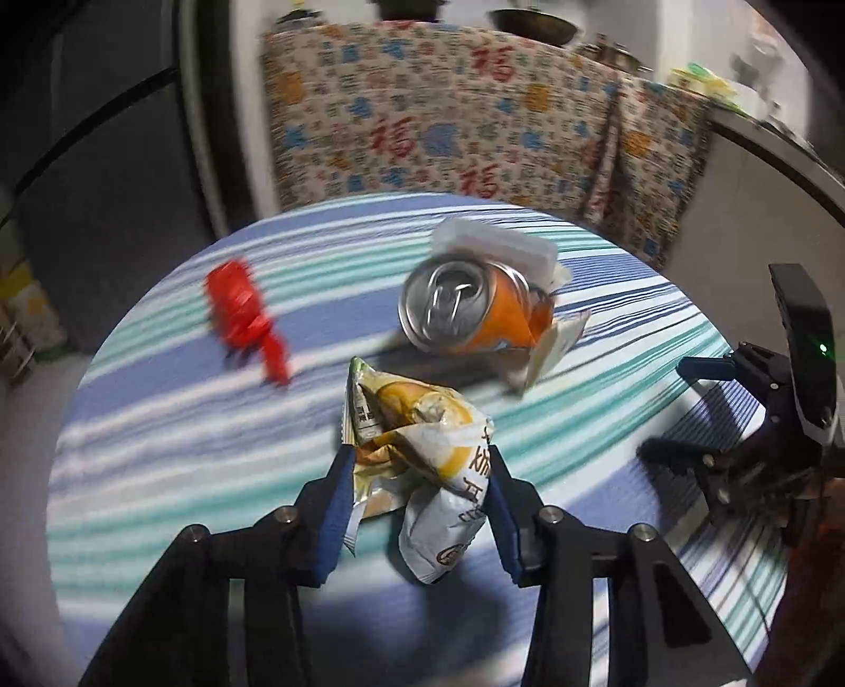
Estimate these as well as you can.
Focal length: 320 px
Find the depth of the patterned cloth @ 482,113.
Approximately 62.3 centimeters.
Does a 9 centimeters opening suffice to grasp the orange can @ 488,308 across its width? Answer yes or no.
Yes.
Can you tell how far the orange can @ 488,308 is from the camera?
Approximately 13.4 centimeters.
